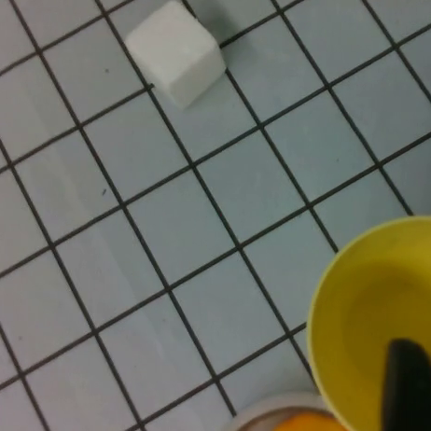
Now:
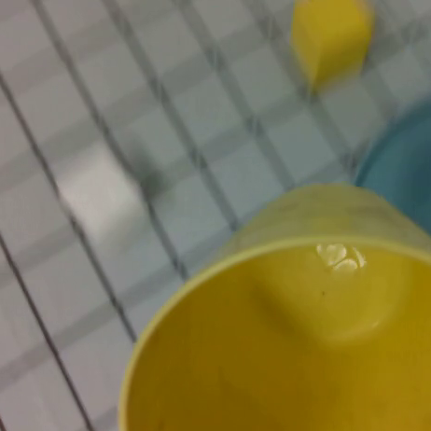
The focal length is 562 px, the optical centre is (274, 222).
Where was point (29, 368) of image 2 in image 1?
[104, 242]
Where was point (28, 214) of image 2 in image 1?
[95, 72]
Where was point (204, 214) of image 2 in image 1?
[294, 71]
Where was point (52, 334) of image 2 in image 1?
[128, 206]
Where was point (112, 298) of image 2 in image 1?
[191, 168]
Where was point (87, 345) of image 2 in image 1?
[165, 219]
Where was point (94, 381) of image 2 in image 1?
[175, 257]
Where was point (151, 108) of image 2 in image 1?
out of view
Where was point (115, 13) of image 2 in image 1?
out of view
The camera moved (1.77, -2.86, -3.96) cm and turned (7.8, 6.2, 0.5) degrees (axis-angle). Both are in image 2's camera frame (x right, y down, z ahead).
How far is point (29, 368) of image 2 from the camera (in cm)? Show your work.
Same point in image 1: (104, 242)
Lens distortion: small
Corrected for the turn = (104, 242) rotated by (-7.8, -6.2, -0.5) degrees = (32, 324)
Parallax in y = 324 - 368 = -44 px
Pixels from centre = 324 - 222 = 102 px
Depth = (focal length * move down - pixels from centre * move ahead) / parallax = (562 * (-2.86) - 102 * (-3.96)) / (-44) = (-1607.32 - (-403.92)) / (-44) = -1203.4 / (-44) = 27.4 cm
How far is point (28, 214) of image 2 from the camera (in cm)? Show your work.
Same point in image 1: (95, 72)
Lens distortion: small
Corrected for the turn = (95, 72) rotated by (-7.8, -6.2, -0.5) degrees = (30, 149)
Parallax in y = 149 - 214 = -65 px
Pixels from centre = 149 - 222 = -73 px
Depth = (focal length * move down - pixels from centre * move ahead) / parallax = (562 * (-2.86) - (-73) * (-3.96)) / (-65) = (-1607.32 - 289.08) / (-65) = -1896.4 / (-65) = 29.2 cm
